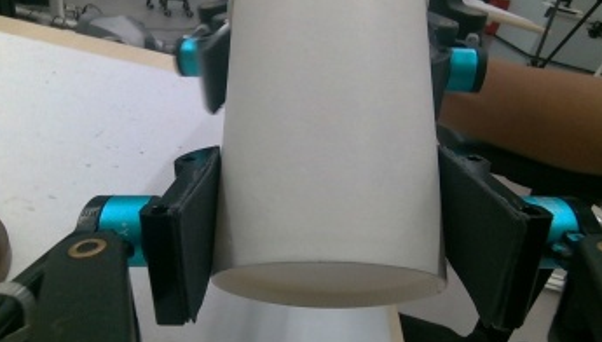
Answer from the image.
(1) Estimate the true distance between pixel <314, 37> and pixel <42, 13>. Tell me briefly.
Solution: The 3D distance between pixel <314, 37> and pixel <42, 13> comes to 282.7 centimeters.
(2) Estimate the true distance between pixel <365, 16> and pixel <218, 257>. Tell me briefly.
Solution: The 3D distance between pixel <365, 16> and pixel <218, 257> comes to 7.0 centimeters.
(3) Estimate the true distance between pixel <562, 248> and pixel <112, 212>. Tell me briefly.
Solution: The 3D distance between pixel <562, 248> and pixel <112, 212> comes to 9.6 centimeters.
(4) Give me the depth of pixel <562, 248>. Tell me briefly.
Solution: Along the camera's viewing axis, pixel <562, 248> is 7.8 centimeters out.
(5) Of pixel <314, 37> and pixel <42, 13>, which sits deeper in the scene? Tell me briefly.
Solution: Comparing pixel <42, 13> and pixel <314, 37>, the more distant object is pixel <42, 13>.
(6) Report the depth difference of pixel <499, 89> with respect to pixel <365, 16>. Tell me briefly.
Solution: The additional distance from the camera to pixel <499, 89>, beyond pixel <365, 16>, is 20.4 centimeters.
